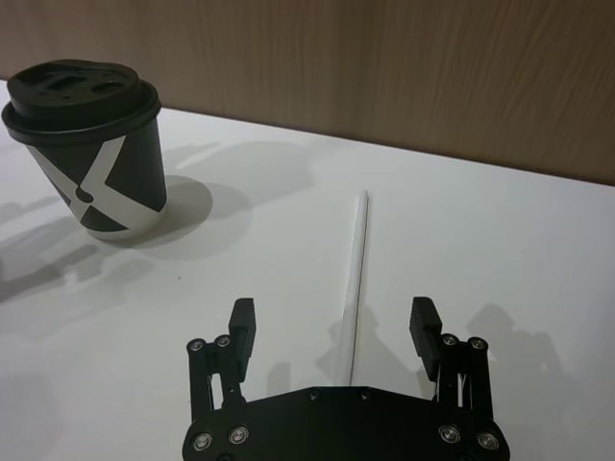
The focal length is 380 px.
[request] closer one? the straw / the cup
[reply] the cup
[request] how long is the thing, the cup
No need to be exact. Write numbers in words.
[reply] twelve centimetres
